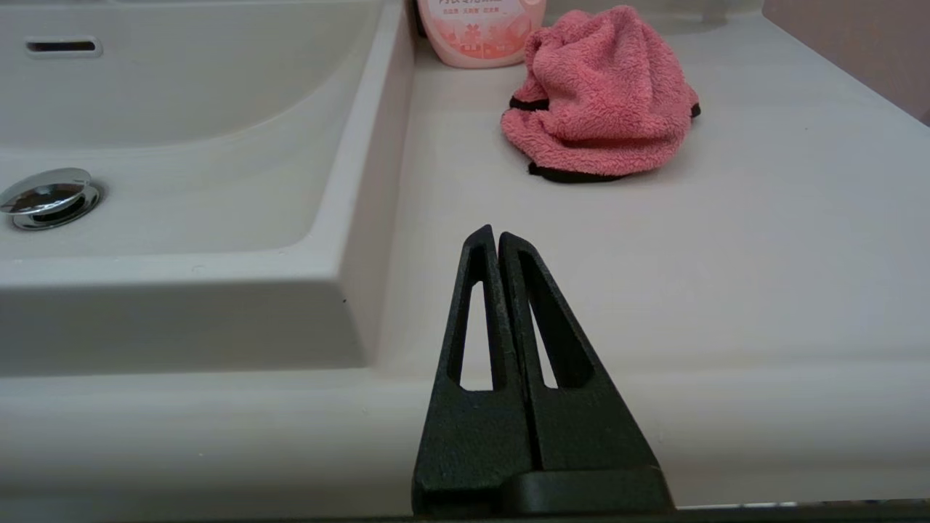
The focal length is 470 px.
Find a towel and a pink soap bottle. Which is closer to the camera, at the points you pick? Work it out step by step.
Towel: at (599, 91), depth ~ 28.2 cm
Pink soap bottle: at (479, 29), depth ~ 39.5 cm
Comparison: 28.2 < 39.5
Answer: towel
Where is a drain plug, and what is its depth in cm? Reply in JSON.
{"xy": [46, 197], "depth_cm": 38.4}
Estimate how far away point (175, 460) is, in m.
0.187
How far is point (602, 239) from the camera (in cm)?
26.5
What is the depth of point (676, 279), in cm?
24.3
